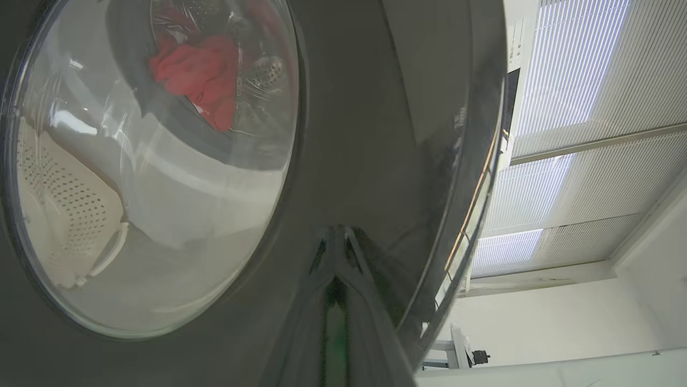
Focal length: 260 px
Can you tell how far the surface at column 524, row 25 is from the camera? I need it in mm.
288 mm
